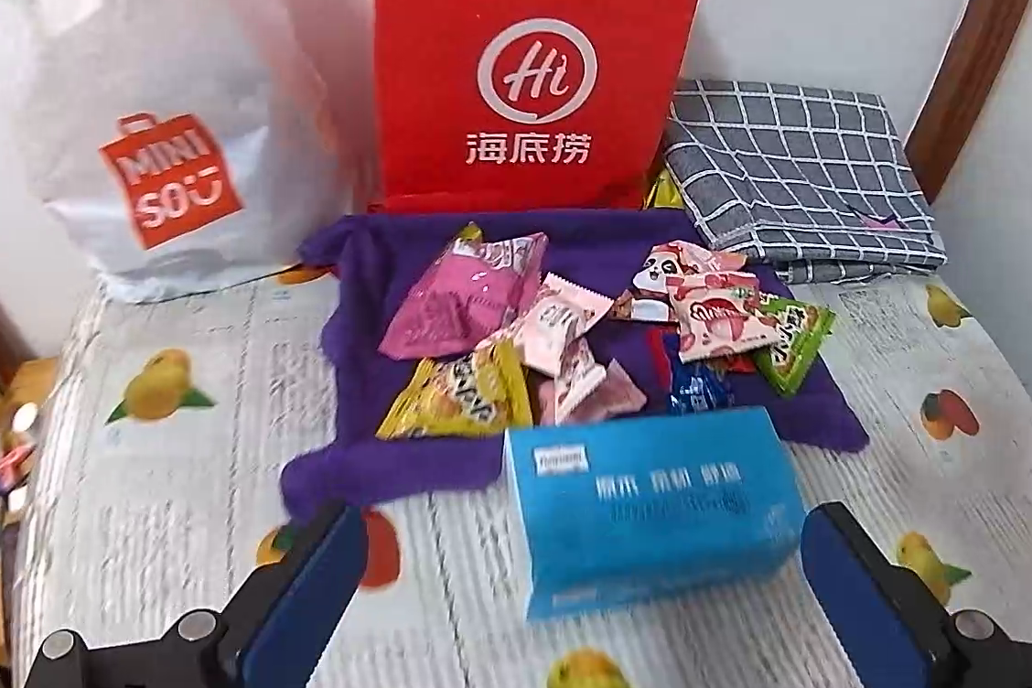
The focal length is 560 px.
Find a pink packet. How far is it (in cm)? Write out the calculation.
Position in the image: (456, 302)
Edges: (419, 358), (524, 236)
Apparent span = sqrt((524 - 419)^2 + (358 - 236)^2) = 161 px
Physical span: about 10.5 cm
Depth = focal length * physical span / apparent span = 560 * 10.5 / 161 = 36.5 cm
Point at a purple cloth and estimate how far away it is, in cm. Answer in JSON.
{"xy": [375, 356], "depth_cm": 34.6}
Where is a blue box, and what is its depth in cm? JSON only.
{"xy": [654, 508], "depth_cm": 26.3}
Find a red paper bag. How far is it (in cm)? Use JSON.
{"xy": [534, 54], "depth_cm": 34.5}
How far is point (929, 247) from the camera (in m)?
0.533
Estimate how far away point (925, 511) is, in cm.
35.2
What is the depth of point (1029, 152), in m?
0.516
